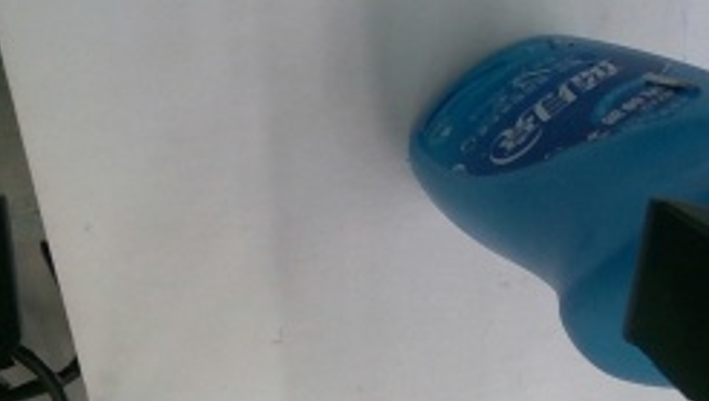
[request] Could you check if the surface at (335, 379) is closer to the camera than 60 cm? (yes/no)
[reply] yes
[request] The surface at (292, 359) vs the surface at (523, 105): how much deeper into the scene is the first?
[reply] about 8.7 cm
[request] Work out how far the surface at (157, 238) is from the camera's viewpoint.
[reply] about 28.6 cm
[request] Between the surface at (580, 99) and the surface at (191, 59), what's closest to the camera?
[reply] the surface at (580, 99)
